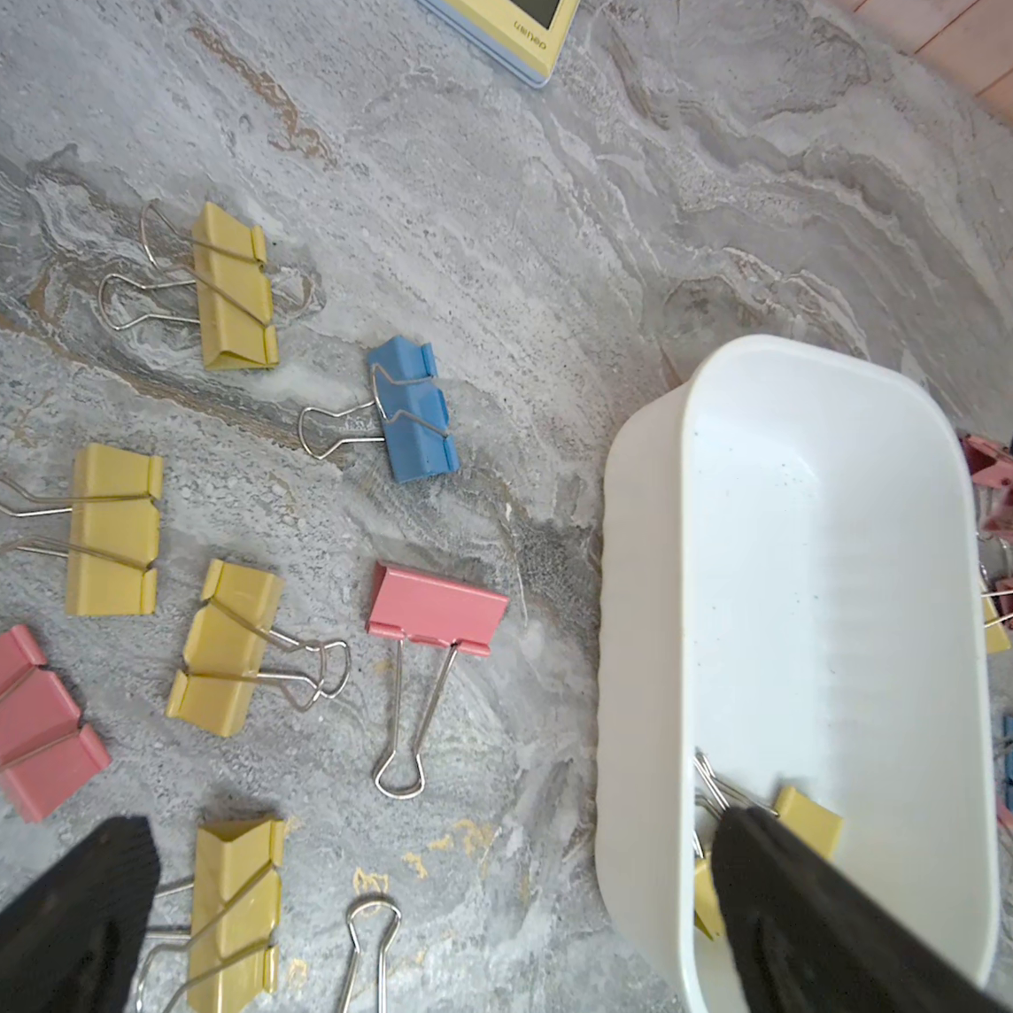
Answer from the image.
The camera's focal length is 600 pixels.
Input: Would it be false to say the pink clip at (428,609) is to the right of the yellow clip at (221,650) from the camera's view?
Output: No
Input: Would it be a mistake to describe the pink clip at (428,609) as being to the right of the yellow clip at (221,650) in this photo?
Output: No
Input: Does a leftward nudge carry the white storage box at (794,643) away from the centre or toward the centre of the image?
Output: Toward the centre
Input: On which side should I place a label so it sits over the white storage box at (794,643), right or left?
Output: Right
